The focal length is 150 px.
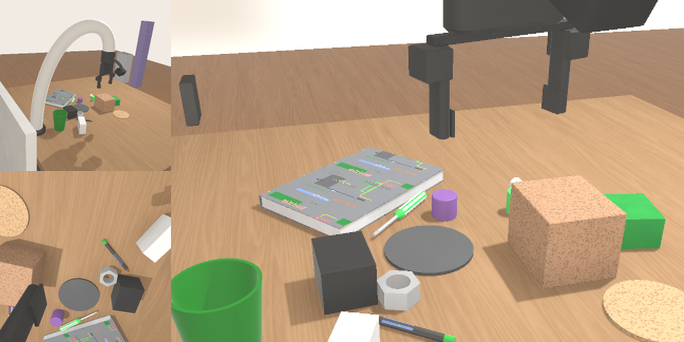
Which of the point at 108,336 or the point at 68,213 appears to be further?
the point at 108,336

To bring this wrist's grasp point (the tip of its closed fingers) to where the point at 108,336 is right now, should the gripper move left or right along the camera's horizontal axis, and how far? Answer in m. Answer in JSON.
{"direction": "right", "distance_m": 0.050}

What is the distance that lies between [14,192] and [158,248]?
28.0 centimetres

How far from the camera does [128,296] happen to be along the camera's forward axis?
317 mm

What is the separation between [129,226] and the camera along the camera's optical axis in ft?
0.98

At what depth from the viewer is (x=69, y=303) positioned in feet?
1.29

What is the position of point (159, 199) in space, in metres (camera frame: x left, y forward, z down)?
(-0.138, 0.274, -0.107)

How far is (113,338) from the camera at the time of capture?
424mm

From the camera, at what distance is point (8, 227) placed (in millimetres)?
313

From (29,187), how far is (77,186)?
0.09 meters

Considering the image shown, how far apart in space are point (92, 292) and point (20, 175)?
0.28 meters

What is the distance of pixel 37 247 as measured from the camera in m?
0.33

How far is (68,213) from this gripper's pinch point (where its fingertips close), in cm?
23.3

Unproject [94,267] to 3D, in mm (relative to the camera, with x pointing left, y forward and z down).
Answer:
(-22, 347, 25)

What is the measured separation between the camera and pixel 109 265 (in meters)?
0.34

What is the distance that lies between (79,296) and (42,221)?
201mm

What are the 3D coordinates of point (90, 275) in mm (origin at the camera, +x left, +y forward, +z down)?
(-13, 358, 46)

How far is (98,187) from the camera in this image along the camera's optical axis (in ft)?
0.89

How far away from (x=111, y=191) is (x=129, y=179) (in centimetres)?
3.7

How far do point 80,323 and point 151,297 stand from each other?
21.2 cm

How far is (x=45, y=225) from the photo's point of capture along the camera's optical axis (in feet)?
1.02
